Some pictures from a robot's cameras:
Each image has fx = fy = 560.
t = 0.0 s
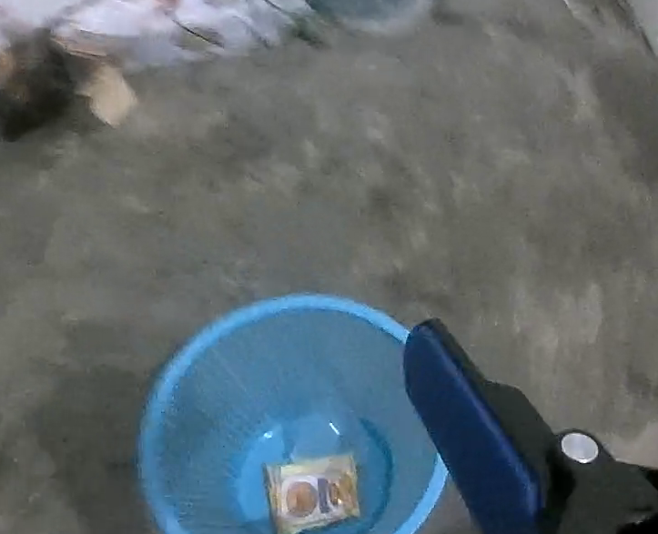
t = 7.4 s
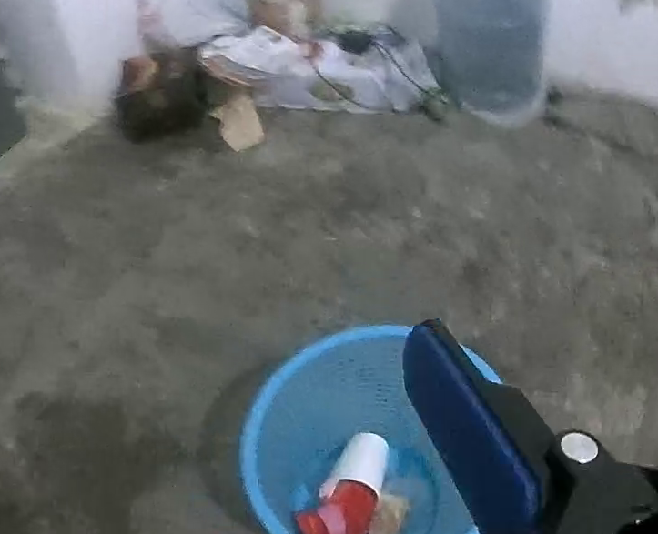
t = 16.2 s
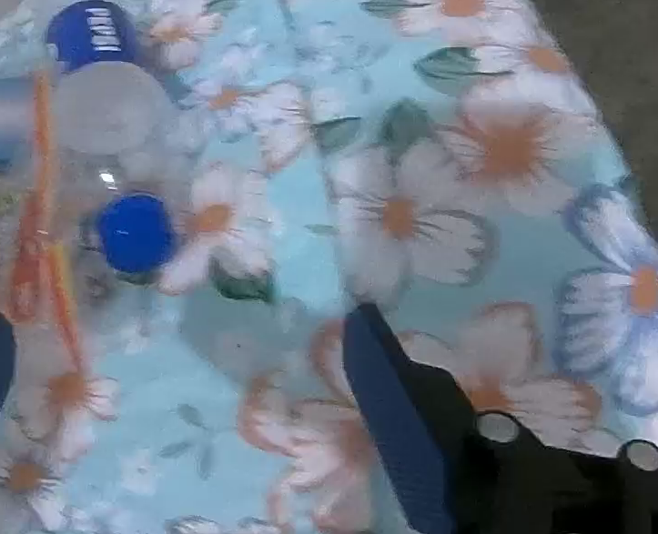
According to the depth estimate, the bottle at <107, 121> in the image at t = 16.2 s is 10.2 inches from the camera.
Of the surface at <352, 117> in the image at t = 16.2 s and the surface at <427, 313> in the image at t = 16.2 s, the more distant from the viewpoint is the surface at <352, 117> in the image at t = 16.2 s.
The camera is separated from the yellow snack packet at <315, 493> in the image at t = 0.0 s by 23.4 inches.
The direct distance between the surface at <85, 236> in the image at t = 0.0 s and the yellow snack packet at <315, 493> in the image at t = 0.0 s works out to 21.0 inches.
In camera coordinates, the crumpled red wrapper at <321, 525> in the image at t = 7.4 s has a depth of 22.5 inches.
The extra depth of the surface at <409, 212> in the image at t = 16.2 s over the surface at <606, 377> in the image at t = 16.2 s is 2.0 inches.
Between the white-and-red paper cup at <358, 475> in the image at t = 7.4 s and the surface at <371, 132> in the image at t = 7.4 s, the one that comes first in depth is the white-and-red paper cup at <358, 475> in the image at t = 7.4 s.
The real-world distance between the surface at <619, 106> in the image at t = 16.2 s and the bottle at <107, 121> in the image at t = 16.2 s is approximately 27.9 inches.
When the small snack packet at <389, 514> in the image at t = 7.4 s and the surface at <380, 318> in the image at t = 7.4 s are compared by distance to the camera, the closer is the small snack packet at <389, 514> in the image at t = 7.4 s.
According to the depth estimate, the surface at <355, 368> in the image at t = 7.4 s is 22.7 inches from the camera.
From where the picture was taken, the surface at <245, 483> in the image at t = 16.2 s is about 7.2 inches away.
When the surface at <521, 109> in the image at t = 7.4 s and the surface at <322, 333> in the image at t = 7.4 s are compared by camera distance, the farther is the surface at <521, 109> in the image at t = 7.4 s.
